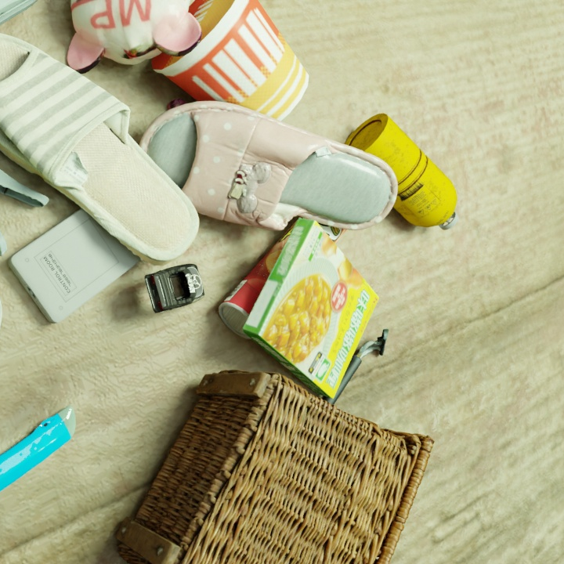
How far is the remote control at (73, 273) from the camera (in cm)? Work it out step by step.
Edge pixels: (33, 300), (115, 238)
Actual size across the line of sight: about 9.8 cm
Apparent size = sqrt((115 - 33)^2 + (300 - 238)^2) = 103 px
Focal length: about 720 px
Distance = focal length * actual size / apparent size = 720 * 9.8 / 103 = 68.5 cm
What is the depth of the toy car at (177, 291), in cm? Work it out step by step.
Edge pixels: (149, 295), (201, 279)
Actual size across the line of sight: about 5.3 cm
Apparent size = sqrt((201 - 149)^2 + (295 - 279)^2) = 54 px
Distance = focal length * actual size / apparent size = 720 * 5.3 / 54 = 70.7 cm
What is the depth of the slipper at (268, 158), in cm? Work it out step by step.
Edge pixels: (144, 132), (383, 218)
Actual size across the line of sight: about 25.6 cm
Apparent size = sqrt((383 - 144)^2 + (218 - 132)^2) = 254 px
Distance = focal length * actual size / apparent size = 720 * 25.6 / 254 = 72.6 cm
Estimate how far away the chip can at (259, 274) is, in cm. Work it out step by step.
Edge pixels: (327, 225), (232, 331)
Actual size across the line of sight: about 15.5 cm
Apparent size = sqrt((327 - 232)^2 + (331 - 225)^2) = 142 px
Distance = focal length * actual size / apparent size = 720 * 15.5 / 142 = 78.6 cm
